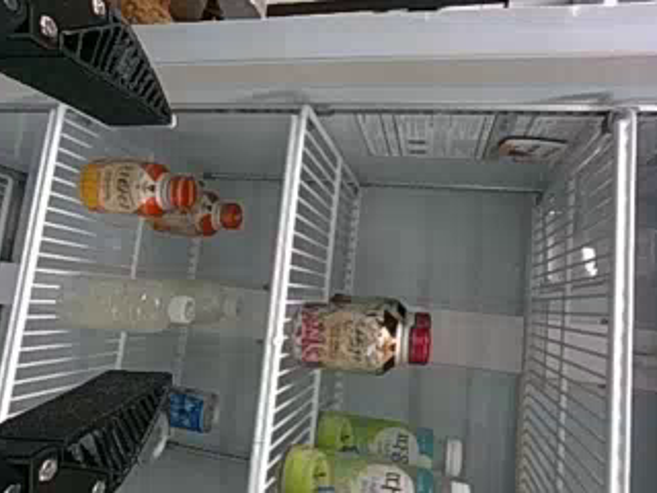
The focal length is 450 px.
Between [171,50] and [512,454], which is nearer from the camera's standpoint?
[171,50]

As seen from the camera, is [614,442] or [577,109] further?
[577,109]

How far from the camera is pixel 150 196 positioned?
0.503m

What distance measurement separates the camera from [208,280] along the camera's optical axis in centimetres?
80.5

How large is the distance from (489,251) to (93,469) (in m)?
0.656

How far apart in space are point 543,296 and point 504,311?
0.098 meters

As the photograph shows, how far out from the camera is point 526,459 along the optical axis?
61.8cm

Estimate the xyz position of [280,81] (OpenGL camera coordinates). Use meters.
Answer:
(-0.045, 0.154, -0.414)

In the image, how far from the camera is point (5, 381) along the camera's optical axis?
1.451ft

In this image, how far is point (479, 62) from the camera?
13.63 inches

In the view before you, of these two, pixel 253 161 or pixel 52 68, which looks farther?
pixel 253 161

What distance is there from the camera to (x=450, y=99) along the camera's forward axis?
41.4 cm

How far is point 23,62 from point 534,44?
33.2 cm

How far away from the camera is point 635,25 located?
0.313m

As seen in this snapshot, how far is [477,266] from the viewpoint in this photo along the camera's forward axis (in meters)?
0.699

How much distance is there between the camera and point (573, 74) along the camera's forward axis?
349mm

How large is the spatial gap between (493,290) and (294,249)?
1.263ft

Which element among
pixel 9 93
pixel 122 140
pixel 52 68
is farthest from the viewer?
pixel 122 140

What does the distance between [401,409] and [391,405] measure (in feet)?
0.056

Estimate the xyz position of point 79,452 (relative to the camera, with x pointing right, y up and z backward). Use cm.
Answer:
(-6.9, -5.7, -12.3)

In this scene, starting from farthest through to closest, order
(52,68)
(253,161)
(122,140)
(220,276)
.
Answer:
(220,276) → (253,161) → (122,140) → (52,68)

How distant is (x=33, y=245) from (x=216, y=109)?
9.47 inches

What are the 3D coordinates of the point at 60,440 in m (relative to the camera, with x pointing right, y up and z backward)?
(-0.070, -0.050, -0.116)
